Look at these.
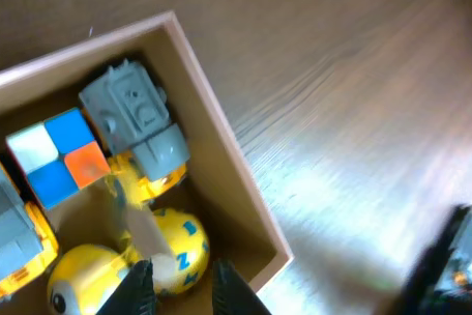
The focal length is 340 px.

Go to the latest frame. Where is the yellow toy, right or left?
left

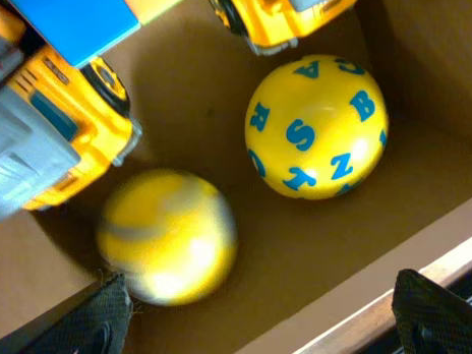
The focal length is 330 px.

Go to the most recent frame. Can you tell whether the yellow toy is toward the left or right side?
right

